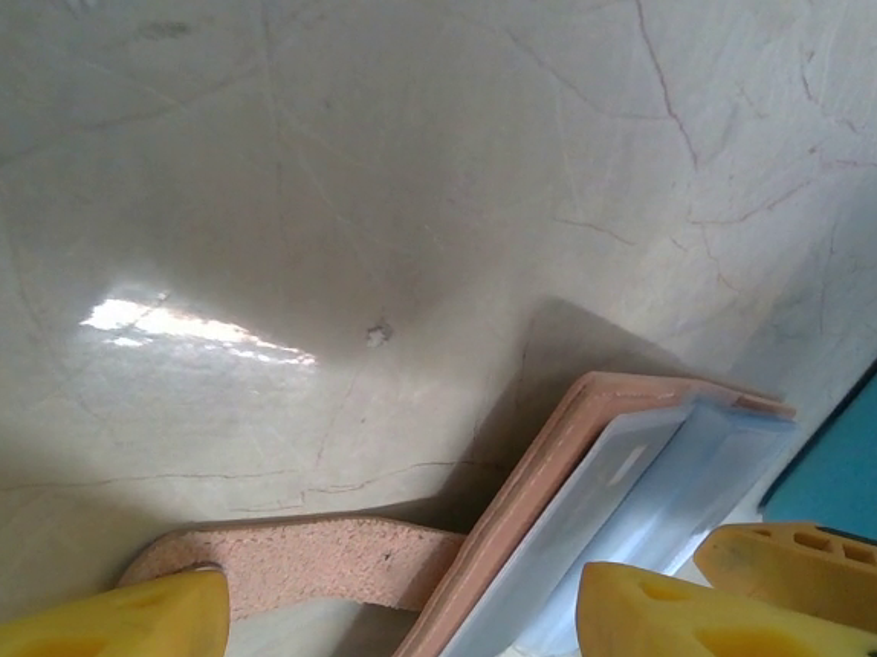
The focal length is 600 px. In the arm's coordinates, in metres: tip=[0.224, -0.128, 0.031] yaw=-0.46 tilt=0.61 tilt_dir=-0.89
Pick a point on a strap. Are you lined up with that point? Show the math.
Strap: at (317, 558)
Going straight down, the gripper lands at: (342, 518)
Error right in the image ≈ -0.007 m
Error up in the image ≈ -0.007 m
Image right, in the arm's axes = (cos(yaw), sin(yaw)) = (cos(-0.46), sin(-0.46)) = (0.896, -0.444)
Image up, in the arm's axes = (-sin(yaw), cos(yaw)) = (0.444, 0.896)
Move = error right × image right + error up × image up = -0.007 × (0.896, -0.444) + (-0.007) × (0.444, 0.896) = (-0.009, -0.003) m
Target = tip + move = (0.224, -0.128) + (-0.009, -0.003) = (0.215, -0.131) m
Distance to move = √((-0.009)² + (-0.003)²) = 0.009 m
Lined up (within 0.02 m)? 0.009 < 0.02, so yes
